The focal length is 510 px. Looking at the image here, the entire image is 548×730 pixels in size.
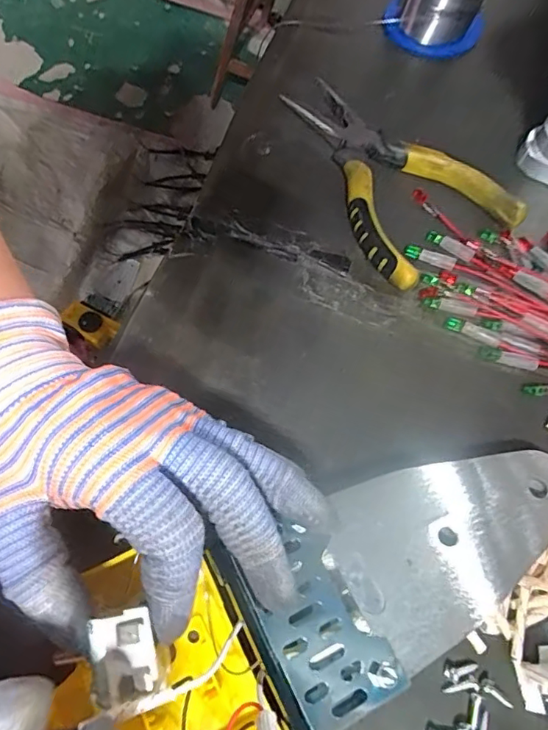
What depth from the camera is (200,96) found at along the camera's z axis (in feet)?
4.606

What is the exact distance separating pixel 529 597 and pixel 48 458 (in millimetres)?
209

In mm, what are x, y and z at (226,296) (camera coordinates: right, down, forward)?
(-28, -37, 279)

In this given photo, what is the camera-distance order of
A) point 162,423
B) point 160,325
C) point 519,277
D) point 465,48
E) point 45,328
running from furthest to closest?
point 465,48 → point 519,277 → point 160,325 → point 45,328 → point 162,423

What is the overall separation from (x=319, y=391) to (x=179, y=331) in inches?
3.11

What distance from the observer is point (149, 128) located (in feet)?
4.355

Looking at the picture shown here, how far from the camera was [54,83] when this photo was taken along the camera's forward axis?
1358 millimetres

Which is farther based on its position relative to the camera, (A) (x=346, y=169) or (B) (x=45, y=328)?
(A) (x=346, y=169)

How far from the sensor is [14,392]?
0.182 meters

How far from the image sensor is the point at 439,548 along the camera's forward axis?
231 millimetres

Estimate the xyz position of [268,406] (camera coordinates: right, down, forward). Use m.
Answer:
(-0.005, 0.021, 0.260)

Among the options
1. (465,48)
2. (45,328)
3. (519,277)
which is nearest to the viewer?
(45,328)

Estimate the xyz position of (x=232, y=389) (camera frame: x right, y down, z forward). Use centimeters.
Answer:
(-2.3, 1.2, 26.0)

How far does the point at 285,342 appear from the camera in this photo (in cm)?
27.3

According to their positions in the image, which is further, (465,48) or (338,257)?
(465,48)

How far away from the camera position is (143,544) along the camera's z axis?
16.2cm

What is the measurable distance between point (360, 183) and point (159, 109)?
1.251 meters

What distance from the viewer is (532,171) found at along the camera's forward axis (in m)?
0.342

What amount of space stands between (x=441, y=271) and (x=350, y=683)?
0.208 metres

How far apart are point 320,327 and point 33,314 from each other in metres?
0.146

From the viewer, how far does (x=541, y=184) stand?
1.127 ft

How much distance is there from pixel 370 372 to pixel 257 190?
0.127m

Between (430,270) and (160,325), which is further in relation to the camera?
(430,270)
